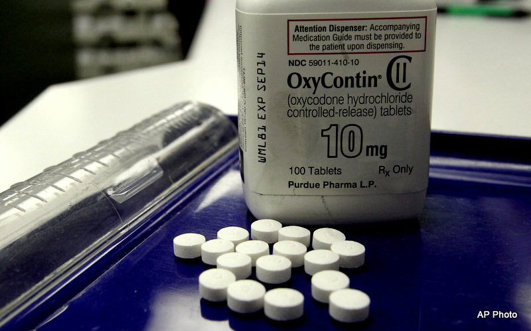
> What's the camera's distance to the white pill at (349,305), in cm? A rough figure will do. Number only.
16
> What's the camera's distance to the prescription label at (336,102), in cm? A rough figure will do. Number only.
19
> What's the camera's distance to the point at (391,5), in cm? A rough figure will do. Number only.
18
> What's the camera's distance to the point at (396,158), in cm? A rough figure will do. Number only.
19
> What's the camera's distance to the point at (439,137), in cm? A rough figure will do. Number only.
24
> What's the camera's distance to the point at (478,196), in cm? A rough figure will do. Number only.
21
